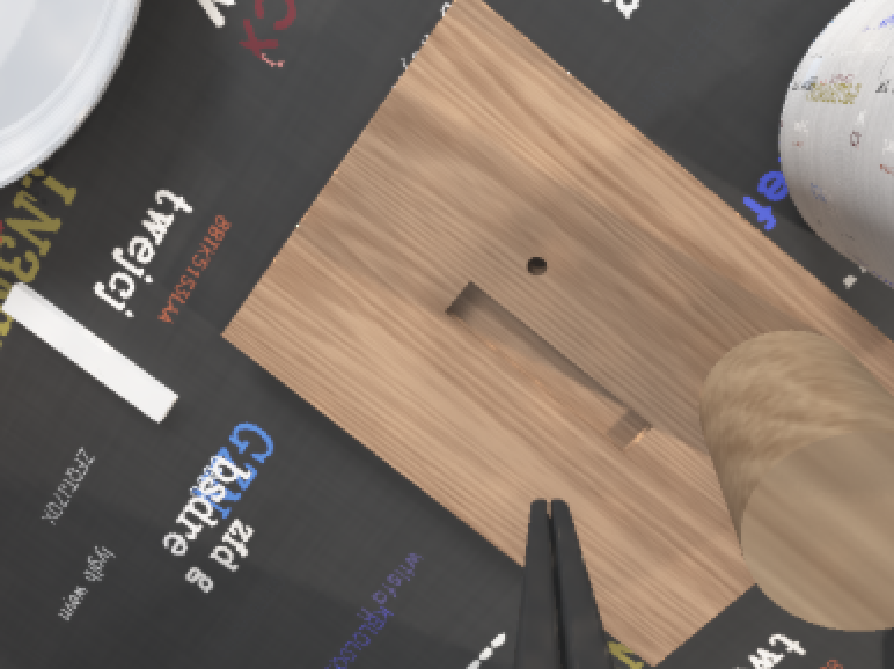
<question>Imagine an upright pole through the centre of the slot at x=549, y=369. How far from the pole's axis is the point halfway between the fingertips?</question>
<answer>0.6 cm.</answer>
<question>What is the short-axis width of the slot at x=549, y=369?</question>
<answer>1.2 cm.</answer>
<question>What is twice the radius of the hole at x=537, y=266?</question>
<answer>0.5 cm.</answer>
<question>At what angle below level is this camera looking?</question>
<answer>67°.</answer>
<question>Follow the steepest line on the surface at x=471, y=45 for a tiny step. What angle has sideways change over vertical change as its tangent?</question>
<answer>90°.</answer>
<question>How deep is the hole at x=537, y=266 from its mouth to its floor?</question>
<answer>0.9 cm.</answer>
